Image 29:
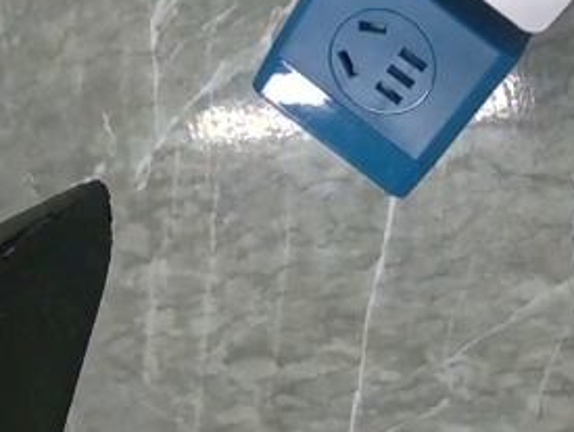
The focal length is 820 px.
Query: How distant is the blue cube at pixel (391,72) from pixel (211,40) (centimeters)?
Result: ~11.1 centimetres.
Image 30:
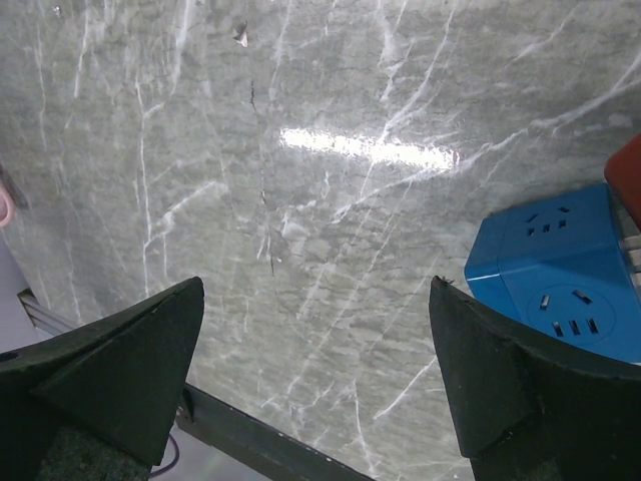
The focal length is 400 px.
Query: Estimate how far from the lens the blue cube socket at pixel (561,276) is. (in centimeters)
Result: ~15.2 centimetres.
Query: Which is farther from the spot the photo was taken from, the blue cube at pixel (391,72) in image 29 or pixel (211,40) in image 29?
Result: Pixel (211,40) in image 29.
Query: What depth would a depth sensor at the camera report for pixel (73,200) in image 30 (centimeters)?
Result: ~42.9 centimetres.
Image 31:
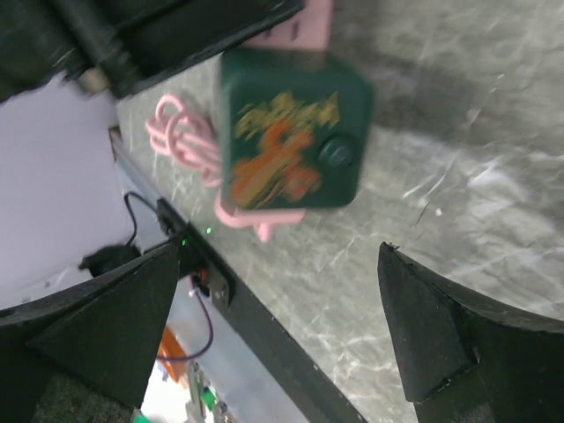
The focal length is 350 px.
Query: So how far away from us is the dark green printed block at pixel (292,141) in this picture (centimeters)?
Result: ~12.7 centimetres.
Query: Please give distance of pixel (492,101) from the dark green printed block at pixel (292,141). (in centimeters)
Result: ~9.5 centimetres.
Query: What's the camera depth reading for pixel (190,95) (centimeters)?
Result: ~35.6 centimetres.
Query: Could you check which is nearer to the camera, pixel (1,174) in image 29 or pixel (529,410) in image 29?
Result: Pixel (529,410) in image 29.
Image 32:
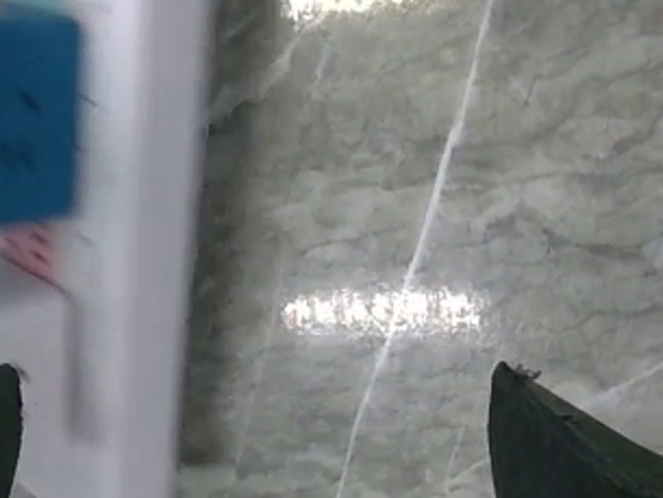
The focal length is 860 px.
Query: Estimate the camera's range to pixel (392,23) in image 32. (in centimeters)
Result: ~25.8 centimetres.
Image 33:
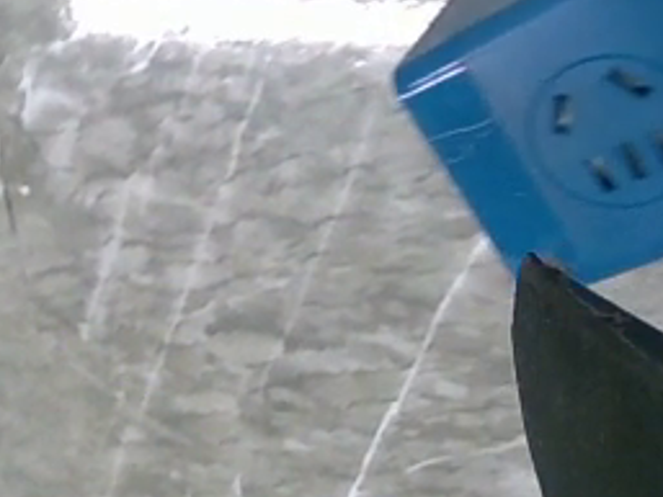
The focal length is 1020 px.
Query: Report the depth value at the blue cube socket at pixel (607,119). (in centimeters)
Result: ~19.0 centimetres.
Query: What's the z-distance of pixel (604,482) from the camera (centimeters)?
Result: ~11.2 centimetres.
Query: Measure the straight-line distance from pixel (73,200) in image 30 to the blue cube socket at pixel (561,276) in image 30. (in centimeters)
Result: ~46.6 centimetres.
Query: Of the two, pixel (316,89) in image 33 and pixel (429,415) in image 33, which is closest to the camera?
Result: Pixel (316,89) in image 33.
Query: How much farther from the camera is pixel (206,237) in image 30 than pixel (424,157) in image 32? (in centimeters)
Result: 8.2 centimetres.
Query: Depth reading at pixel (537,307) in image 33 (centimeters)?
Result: ~13.7 centimetres.
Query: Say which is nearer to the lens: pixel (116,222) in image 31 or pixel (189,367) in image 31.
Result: Pixel (116,222) in image 31.
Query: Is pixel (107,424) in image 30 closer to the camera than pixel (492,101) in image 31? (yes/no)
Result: Yes.
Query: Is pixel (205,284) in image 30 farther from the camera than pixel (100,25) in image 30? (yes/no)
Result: Yes.
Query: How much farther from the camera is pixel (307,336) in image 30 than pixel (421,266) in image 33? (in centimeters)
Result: 5.2 centimetres.
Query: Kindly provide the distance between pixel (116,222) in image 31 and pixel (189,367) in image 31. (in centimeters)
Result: ~42.1 centimetres.
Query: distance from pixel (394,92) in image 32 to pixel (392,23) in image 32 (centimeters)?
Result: ~2.0 centimetres.
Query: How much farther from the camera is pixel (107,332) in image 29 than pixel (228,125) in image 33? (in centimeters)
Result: 13.0 centimetres.
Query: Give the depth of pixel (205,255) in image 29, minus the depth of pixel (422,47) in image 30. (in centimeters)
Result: 17.8 centimetres.
